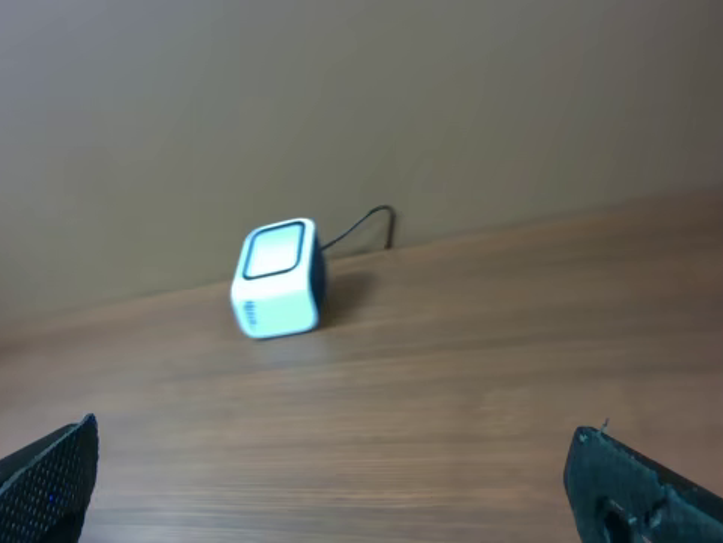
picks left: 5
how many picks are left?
There are 5 picks left.

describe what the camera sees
A small white cube-like device with a dark cable behind it sits on a brown wood-grain surface near a plain wall, with two dark gripper fingers at the bottom corners.

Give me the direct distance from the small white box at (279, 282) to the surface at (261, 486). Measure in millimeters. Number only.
217

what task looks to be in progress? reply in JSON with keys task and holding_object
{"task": "possibly approaching the object on the surface to pick it up", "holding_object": false}

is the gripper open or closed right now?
The gripper is open, with its two fingers wide apart.

